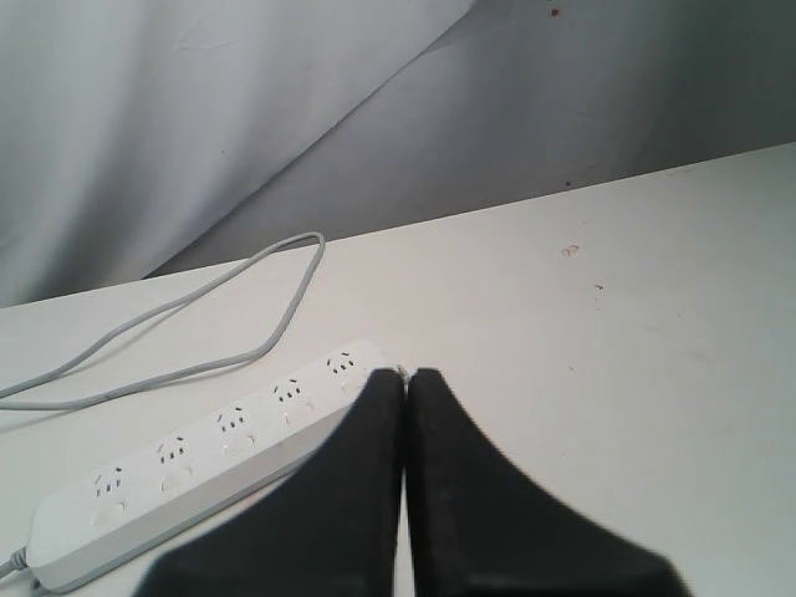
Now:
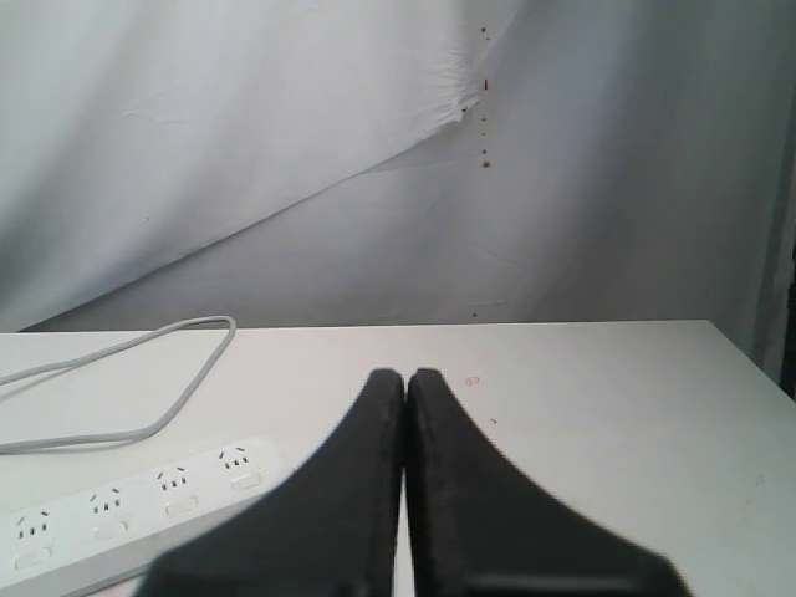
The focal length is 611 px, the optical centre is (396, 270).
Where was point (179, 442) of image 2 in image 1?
[290, 356]
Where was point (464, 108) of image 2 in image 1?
out of view
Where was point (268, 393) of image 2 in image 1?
[364, 299]
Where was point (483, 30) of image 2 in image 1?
out of view
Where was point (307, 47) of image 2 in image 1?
out of view
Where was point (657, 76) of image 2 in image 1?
out of view
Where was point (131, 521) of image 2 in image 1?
[256, 434]
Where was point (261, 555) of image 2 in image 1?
on the gripper
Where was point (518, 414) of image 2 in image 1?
[623, 279]
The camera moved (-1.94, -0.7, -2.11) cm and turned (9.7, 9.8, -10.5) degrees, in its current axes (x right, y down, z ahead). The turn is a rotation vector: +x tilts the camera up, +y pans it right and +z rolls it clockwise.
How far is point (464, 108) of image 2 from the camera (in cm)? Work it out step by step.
Same point in image 1: out of view, so can't triangulate
Depth by eye ~ 68.7 cm
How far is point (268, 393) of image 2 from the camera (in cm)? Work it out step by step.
Same point in image 1: (364, 299)
Lens distortion: small
With the camera's turn undone = (364, 299) rotated by (-9.7, -9.8, 10.5) degrees = (241, 390)
Parallax in x = 241 - 268 = -27 px
Pixels from centre = 241 - 396 = -155 px
Depth = (focal length * move right - pixels from centre * move ahead) / parallax = (611 * (-1.94) - (-155) * (-2.11)) / (-27) = (-1185.34 - 327.05) / (-27) = -1512.39 / (-27) = 56.0 cm
